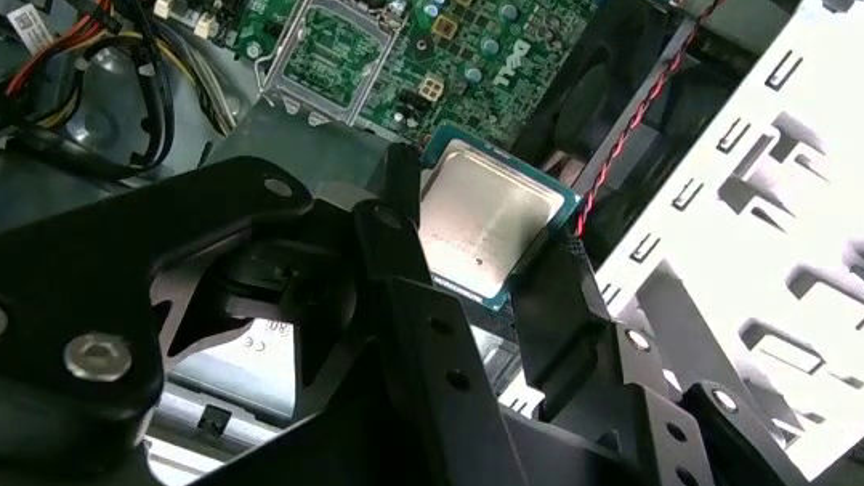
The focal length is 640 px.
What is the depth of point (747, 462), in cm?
10.4
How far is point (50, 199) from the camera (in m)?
0.34
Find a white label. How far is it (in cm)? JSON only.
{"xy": [26, 21], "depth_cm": 29.0}
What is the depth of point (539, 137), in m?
0.29
